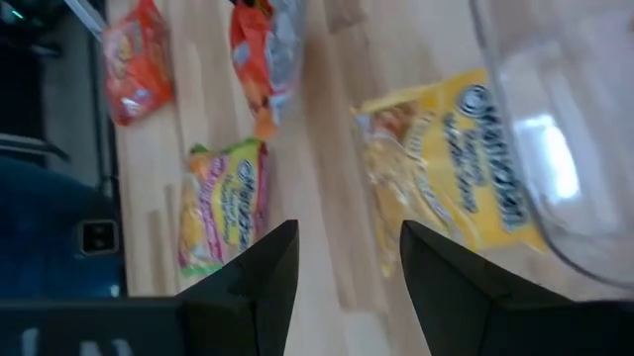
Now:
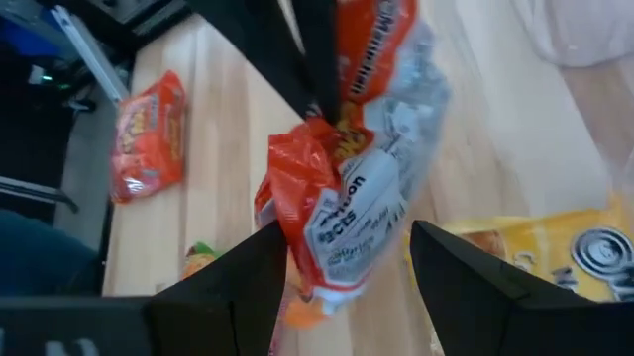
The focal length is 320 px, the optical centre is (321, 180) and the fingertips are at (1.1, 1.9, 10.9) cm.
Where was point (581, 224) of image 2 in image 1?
[462, 83]
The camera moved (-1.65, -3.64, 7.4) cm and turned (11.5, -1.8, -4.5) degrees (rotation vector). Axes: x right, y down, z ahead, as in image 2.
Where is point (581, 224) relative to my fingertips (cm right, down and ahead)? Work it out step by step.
Same point in image 1: (462, 83)
Lens distortion: small
Without the rotation = (462, 83) rotated by (-11.5, 1.8, 4.5) degrees = (473, 160)
Disparity in x = 473 - 581 = -108 px
Pixels from centre = 473 - 321 = 152 px
Depth = (focal length · move right - pixels from centre · move ahead) / disparity = (320 · (-1.65) - 152 · 7.4) / (-108) = (-528 - 1124.8) / (-108) = -1652.8 / (-108) = 15.3 cm
Right of the camera ≈ 12.6 cm
Down from the camera ≈ 2.2 cm
From the fingertips = (right, down, depth) - fingertips = (12.6, 2.2, 15.3) - (1.1, 1.9, 10.9) = (11.5, 0.3, 4.4) cm
If I closed now, would that point be between the fingertips? no
